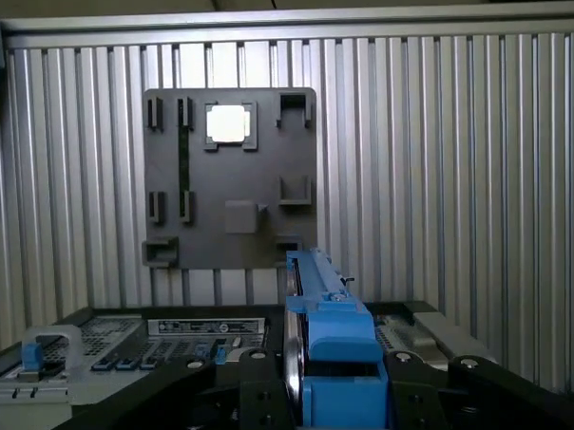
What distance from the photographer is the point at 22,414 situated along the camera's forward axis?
0.967 ft

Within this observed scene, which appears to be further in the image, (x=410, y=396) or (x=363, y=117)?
(x=363, y=117)

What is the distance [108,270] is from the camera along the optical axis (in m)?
0.455

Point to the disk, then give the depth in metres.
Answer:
[316, 317], 0.116 metres

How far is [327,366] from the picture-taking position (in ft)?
0.359

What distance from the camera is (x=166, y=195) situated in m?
0.446

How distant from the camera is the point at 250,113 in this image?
17.23 inches

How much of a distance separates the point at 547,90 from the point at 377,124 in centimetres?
21.5

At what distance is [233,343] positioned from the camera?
40.6 cm

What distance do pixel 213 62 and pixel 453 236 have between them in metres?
0.360

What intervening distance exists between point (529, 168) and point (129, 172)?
48.9 centimetres

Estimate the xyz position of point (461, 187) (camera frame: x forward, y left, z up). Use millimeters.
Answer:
(457, -212, 33)

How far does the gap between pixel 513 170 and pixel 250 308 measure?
0.360m

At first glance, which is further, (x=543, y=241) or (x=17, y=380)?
(x=543, y=241)

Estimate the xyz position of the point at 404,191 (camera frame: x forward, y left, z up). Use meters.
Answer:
(0.456, -0.142, 0.029)

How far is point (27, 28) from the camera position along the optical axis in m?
0.446

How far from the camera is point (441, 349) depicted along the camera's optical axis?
0.327 metres

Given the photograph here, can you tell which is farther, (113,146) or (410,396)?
(113,146)
